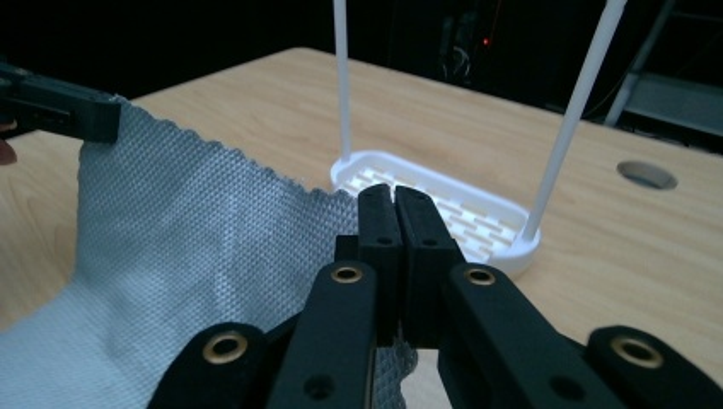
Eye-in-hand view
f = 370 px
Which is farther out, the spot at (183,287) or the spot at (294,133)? spot at (294,133)
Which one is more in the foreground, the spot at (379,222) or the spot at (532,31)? spot at (379,222)
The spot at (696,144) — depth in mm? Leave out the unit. 1585
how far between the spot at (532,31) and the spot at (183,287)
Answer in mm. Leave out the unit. 1723
